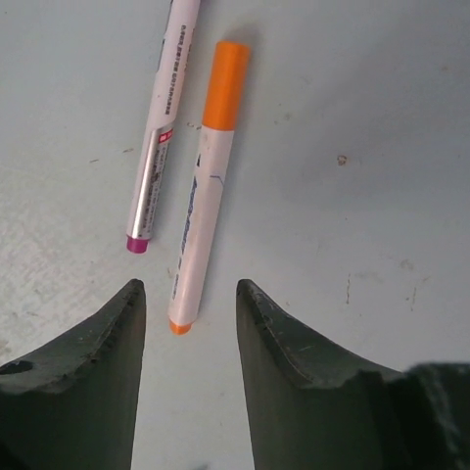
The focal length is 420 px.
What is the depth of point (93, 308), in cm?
20.2
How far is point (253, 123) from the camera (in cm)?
16.4
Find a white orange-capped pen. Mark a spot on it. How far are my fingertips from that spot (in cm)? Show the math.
Where the fingertips would meet: pixel (189, 286), depth ≈ 14.9 cm
White orange-capped pen: pixel (226, 82), depth ≈ 14.9 cm
Forward = object depth - fingertip depth = 14.9 - 14.9 = 0.0 cm
Right of the fingertips ≈ 1.3 cm
Down from the fingertips ≈ -7.2 cm
Total distance = sqrt(forward^2 + right^2 + down^2) = sqrt(0.0^2 + 1.3^2 + (-7.2)^2) = 7.3 cm
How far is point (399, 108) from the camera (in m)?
0.156
